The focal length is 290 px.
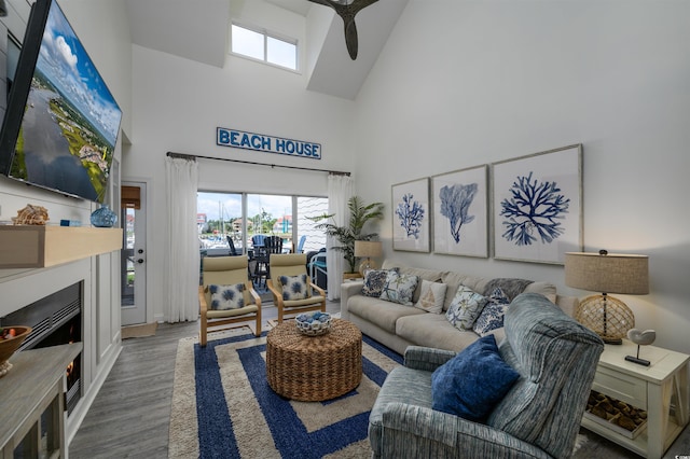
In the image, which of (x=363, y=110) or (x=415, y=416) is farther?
(x=363, y=110)

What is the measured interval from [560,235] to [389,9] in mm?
4048

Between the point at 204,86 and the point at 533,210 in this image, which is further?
the point at 204,86

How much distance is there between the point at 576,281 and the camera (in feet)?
6.89

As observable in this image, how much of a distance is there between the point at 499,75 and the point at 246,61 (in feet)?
12.7

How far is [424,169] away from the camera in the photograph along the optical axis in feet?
13.5

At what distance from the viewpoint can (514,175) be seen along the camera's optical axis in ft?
9.86

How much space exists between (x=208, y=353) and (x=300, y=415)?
4.97 feet

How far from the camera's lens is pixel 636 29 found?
221cm

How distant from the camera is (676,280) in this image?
2053 millimetres

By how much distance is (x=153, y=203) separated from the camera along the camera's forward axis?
413cm

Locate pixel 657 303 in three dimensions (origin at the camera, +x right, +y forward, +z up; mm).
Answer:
(2312, 2146, -547)

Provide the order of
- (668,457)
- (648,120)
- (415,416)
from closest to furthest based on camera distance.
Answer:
(415,416) → (668,457) → (648,120)

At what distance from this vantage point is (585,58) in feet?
8.17

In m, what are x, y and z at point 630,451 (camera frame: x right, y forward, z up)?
(1.71, 1.74, -1.34)

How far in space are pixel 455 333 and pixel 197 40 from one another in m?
5.04

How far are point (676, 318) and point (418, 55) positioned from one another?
402cm

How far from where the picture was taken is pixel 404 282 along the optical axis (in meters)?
3.53

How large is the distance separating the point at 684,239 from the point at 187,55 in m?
5.89

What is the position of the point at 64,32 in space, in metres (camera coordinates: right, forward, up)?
(-1.44, 1.49, 1.01)

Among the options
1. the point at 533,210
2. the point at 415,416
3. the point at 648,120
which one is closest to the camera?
the point at 415,416

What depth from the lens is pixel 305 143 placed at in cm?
526
